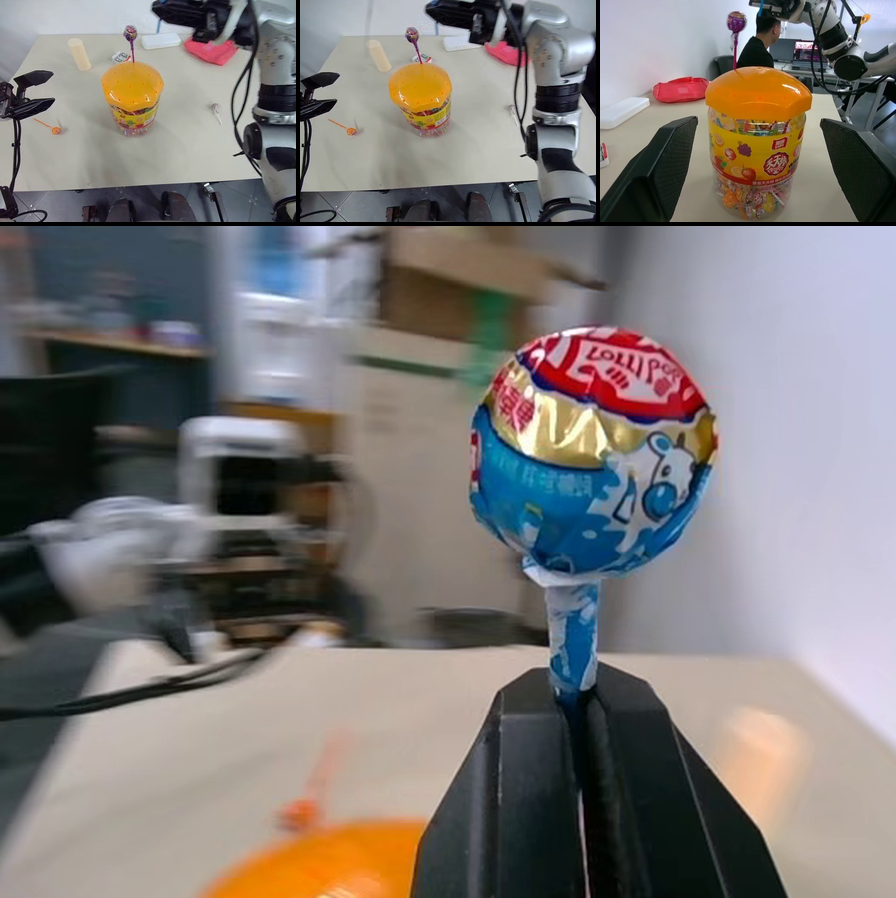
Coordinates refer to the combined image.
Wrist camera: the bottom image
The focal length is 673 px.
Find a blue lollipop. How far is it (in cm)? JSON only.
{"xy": [592, 457], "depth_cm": 7.6}
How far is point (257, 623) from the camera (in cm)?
33.4
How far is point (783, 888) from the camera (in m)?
0.061
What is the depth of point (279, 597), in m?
0.332
